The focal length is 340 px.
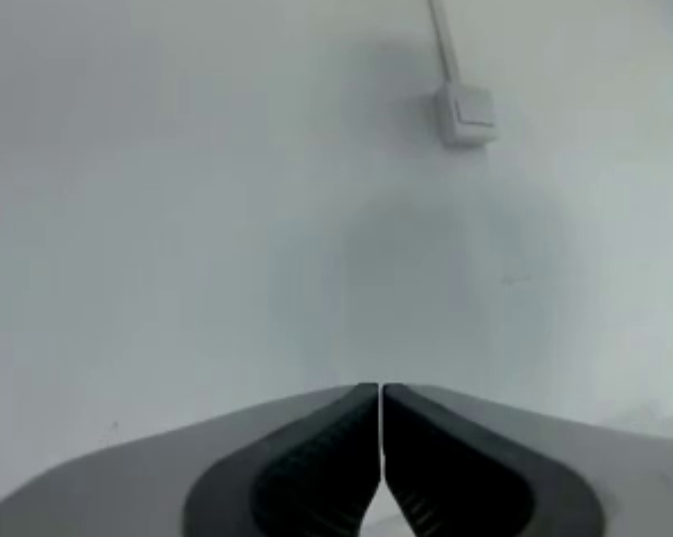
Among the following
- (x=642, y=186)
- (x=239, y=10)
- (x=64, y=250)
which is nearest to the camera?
(x=64, y=250)

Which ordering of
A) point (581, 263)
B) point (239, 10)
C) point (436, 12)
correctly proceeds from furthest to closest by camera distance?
1. point (581, 263)
2. point (436, 12)
3. point (239, 10)

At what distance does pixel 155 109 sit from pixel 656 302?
3.504ft

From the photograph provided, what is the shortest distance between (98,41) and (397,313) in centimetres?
53.4

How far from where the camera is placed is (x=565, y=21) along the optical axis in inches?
22.63

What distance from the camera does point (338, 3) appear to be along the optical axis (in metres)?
0.428

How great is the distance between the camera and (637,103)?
65.0cm

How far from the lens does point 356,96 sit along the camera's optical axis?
436 mm

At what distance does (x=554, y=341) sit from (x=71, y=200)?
73.5cm

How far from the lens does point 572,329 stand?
1.779ft

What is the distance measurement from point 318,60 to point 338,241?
254 millimetres

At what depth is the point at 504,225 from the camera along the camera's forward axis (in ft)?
1.640

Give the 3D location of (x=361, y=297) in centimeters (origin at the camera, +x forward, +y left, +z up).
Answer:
(43.6, -3.1, -3.8)

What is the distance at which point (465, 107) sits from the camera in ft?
1.422

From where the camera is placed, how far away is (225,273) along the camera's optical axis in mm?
394

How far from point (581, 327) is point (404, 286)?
38.7 centimetres

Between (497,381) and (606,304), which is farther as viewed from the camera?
(606,304)

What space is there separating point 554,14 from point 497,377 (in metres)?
0.801

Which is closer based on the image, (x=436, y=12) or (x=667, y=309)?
(x=436, y=12)

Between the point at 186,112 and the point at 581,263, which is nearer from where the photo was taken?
the point at 186,112

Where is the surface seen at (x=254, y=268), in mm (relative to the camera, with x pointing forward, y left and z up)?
(403, 96, -1)

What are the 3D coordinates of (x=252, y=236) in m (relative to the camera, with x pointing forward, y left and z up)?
(0.402, 0.099, 0.036)

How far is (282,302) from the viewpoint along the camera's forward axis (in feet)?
1.349
